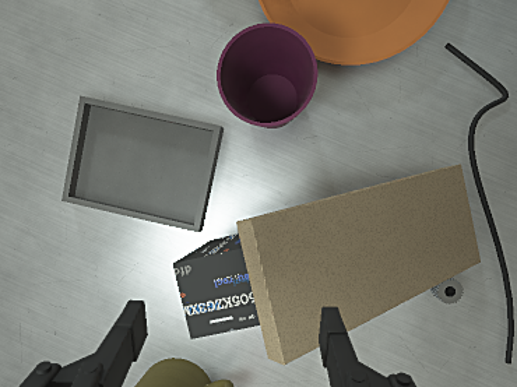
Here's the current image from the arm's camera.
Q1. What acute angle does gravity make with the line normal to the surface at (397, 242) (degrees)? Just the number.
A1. 37

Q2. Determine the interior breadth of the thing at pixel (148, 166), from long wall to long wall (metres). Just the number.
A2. 0.100

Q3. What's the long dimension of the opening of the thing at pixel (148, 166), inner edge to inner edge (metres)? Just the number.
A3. 0.139

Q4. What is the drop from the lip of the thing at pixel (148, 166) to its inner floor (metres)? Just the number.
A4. 0.013

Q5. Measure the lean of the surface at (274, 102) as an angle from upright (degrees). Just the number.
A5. 90

